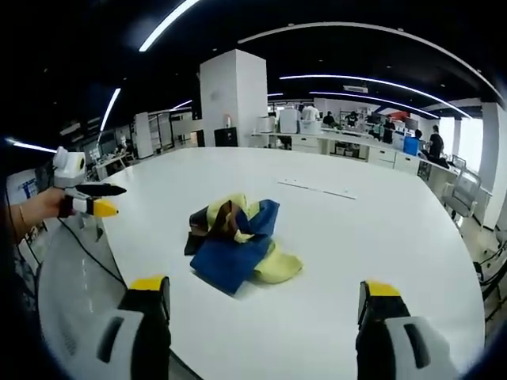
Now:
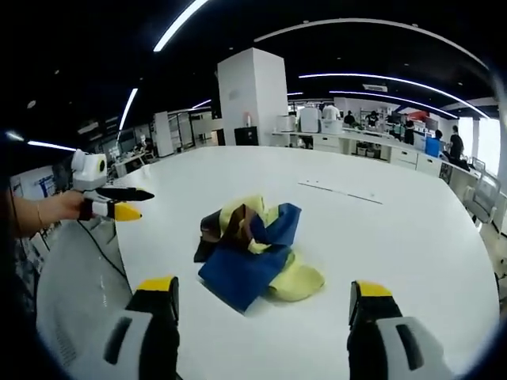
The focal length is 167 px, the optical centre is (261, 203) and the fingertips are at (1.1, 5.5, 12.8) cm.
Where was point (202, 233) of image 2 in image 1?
[191, 229]
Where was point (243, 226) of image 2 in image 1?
[230, 219]
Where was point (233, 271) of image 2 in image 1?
[221, 260]
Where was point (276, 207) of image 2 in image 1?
[257, 203]
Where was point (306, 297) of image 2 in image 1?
[287, 279]
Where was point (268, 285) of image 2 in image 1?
[253, 269]
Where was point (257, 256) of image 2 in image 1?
[242, 244]
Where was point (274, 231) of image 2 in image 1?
[256, 223]
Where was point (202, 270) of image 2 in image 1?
[193, 261]
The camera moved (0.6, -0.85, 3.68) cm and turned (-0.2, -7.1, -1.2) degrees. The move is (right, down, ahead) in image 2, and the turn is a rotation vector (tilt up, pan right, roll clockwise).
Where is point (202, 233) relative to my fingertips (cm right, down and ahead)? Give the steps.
In image 1: (191, 229)
Lens distortion: too large to triangulate
Estimated depth ≈ 29.1 cm
Right of the camera ≈ -10.9 cm
Down from the camera ≈ 5.6 cm
From the fingertips = (right, down, depth) - fingertips = (-10.9, 5.6, 29.1) - (1.1, 5.5, 12.8) = (-12.0, 0.1, 16.3) cm
Is that point where the fingertips would close? no
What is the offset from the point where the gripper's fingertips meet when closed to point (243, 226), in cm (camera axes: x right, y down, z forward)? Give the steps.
In image 1: (230, 219)
Lens distortion: small
With the camera's turn undone = (230, 219) rotated by (0.2, 7.1, 1.2) degrees = (251, 218)
Shift in x = 251 - 243 = 8 px, too small to triangulate
Estimated depth ≈ 23.0 cm
Right of the camera = (x - centre x) · depth / focal length = (243 - 261) · 23.0 / 167 = -2.5 cm
Down from the camera = (y - centre y) · depth / focal length = (226 - 203) · 23.0 / 167 = 3.2 cm
From the fingertips = (right, down, depth) - fingertips = (-2.5, 3.2, 23.0) - (1.1, 5.5, 12.8) = (-3.6, -2.3, 10.2) cm
Is that point where the fingertips would close? no
